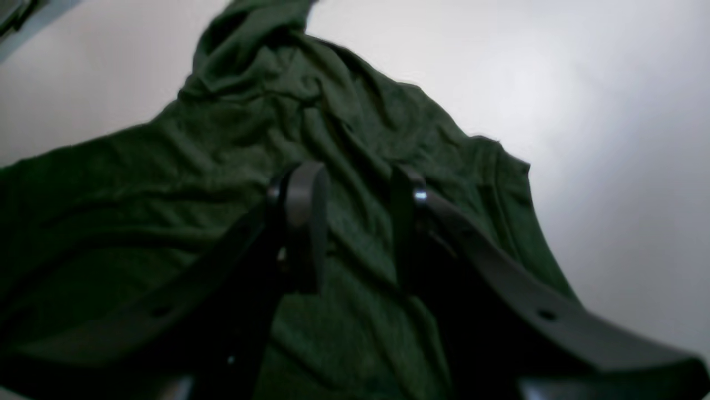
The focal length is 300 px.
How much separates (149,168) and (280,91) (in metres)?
0.14

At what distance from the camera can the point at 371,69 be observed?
24.1cm

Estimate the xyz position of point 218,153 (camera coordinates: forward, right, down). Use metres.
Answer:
(0.262, -0.117, -0.041)

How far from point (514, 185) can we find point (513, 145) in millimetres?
31

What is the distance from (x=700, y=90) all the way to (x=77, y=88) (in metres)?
0.55

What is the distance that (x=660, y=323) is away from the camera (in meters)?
0.17

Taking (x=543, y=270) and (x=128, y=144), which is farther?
(x=128, y=144)

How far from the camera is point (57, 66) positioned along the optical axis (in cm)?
34.3

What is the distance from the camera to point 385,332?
194mm

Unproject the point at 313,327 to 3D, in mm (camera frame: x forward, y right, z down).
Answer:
(199, -27, 83)

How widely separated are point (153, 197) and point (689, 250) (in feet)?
1.27

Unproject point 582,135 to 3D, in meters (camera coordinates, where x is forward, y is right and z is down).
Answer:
(0.205, 0.154, -0.044)

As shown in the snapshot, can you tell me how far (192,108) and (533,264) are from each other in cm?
30.3

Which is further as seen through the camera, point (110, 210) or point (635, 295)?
point (110, 210)

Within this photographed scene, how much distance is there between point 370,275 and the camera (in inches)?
8.06

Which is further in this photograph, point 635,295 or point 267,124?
point 267,124

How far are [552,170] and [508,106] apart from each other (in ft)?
0.18

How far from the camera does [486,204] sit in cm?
20.4

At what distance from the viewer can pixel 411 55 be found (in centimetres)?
24.6

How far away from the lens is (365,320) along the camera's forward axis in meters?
0.20

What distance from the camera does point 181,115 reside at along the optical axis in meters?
0.28
